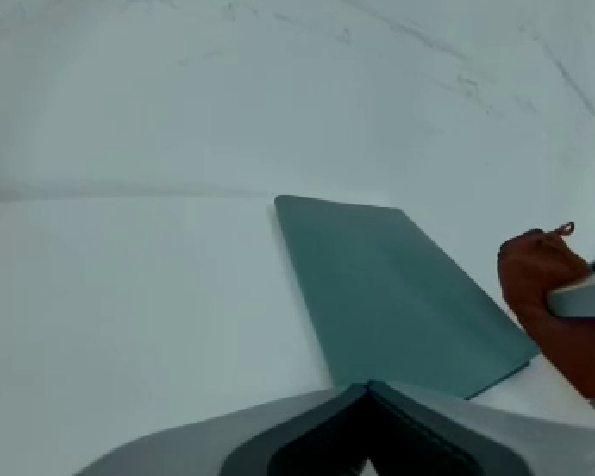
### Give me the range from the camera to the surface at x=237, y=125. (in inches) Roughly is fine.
approx. 10 inches

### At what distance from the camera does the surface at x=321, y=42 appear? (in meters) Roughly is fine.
approx. 0.22 meters

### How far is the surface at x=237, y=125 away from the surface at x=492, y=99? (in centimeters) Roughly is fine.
approx. 33 centimeters

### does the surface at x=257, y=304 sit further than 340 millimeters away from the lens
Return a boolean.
false

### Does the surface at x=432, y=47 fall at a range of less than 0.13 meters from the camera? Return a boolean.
false

